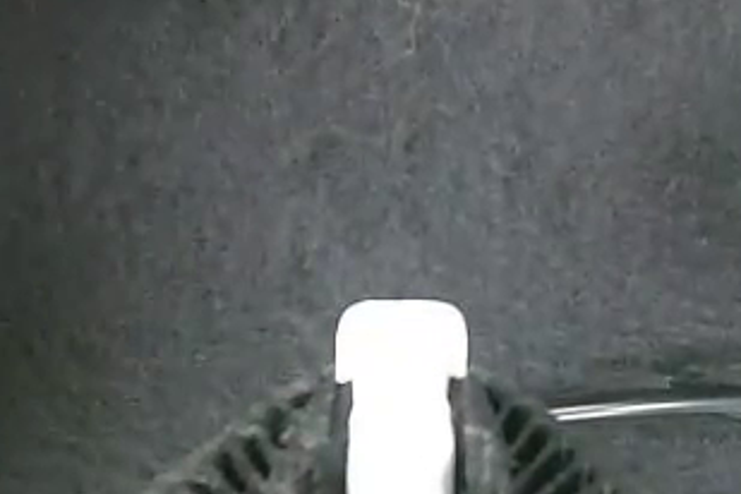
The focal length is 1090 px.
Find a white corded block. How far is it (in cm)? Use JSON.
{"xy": [404, 351], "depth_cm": 12.9}
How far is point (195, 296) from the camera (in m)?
0.201
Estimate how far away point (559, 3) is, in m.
0.187
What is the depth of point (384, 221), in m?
0.196
